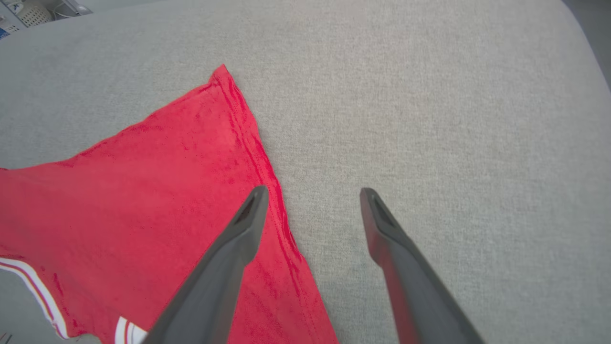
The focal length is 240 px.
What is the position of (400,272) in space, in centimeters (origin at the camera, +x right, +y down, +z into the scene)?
(2.8, 3.0, 6.8)

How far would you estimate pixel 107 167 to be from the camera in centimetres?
24.9

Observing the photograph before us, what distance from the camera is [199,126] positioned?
9.63 inches

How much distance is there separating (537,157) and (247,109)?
0.873 feet

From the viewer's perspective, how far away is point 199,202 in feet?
0.722

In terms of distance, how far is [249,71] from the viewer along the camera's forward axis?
0.264 metres

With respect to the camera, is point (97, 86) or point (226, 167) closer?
point (226, 167)

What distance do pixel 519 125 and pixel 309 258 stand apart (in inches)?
8.63

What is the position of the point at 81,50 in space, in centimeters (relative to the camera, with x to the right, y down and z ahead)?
(-34.1, -18.4, 34.1)

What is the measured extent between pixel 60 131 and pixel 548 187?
52.2 centimetres

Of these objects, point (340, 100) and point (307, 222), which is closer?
point (307, 222)

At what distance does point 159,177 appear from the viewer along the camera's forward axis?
0.234 metres

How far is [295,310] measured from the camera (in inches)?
7.11

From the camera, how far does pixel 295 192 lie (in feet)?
0.688

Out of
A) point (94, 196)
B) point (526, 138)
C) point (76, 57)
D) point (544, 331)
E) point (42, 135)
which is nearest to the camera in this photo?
point (544, 331)

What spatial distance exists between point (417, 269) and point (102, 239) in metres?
0.282

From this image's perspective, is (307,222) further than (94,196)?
No

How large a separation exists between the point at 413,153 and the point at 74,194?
348mm

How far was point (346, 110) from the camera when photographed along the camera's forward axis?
0.228 meters

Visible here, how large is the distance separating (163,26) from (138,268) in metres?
0.321

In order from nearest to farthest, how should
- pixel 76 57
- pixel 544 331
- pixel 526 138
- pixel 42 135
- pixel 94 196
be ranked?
pixel 544 331 → pixel 526 138 → pixel 94 196 → pixel 42 135 → pixel 76 57

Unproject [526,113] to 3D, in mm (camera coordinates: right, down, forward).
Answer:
(202, -52, 206)

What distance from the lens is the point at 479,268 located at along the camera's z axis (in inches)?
6.73
